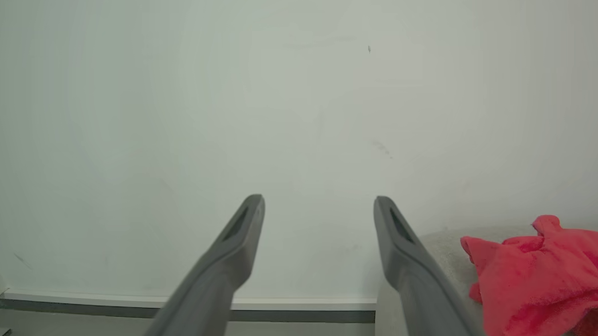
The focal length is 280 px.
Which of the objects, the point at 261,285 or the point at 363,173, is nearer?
the point at 363,173

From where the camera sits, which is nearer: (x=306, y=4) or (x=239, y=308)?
(x=306, y=4)

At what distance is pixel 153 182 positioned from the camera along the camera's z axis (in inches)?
23.31

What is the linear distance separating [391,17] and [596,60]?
33.5 centimetres

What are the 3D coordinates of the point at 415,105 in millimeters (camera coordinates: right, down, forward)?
(196, -108, 464)

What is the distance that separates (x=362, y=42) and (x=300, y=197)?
29.9 cm

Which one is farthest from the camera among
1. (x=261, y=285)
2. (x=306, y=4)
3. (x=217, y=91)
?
(x=261, y=285)

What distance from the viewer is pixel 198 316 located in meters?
0.06

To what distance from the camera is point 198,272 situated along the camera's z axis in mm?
73

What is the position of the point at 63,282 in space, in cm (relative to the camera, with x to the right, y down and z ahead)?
(-62.2, 30.2, 73.9)

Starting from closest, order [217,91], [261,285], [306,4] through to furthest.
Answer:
1. [306,4]
2. [217,91]
3. [261,285]

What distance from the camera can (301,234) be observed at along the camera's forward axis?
1.933ft

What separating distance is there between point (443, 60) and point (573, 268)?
1.156 feet

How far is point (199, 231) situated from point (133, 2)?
43.5 centimetres

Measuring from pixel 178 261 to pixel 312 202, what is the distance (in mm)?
357

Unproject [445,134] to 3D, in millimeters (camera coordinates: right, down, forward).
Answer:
(255, -59, 473)

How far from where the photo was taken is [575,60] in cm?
39.6

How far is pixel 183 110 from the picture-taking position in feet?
1.74

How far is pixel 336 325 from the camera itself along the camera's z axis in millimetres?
650

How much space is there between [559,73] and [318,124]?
1.315ft

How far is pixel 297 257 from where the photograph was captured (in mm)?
611

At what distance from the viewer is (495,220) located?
513 millimetres

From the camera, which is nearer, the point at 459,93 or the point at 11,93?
the point at 459,93
